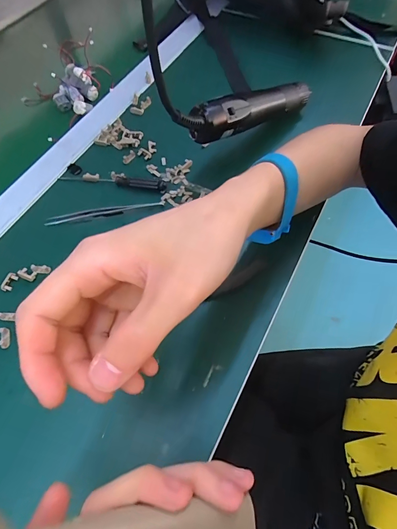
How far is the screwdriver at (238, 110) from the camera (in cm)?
35.2
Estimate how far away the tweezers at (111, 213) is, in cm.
35.5
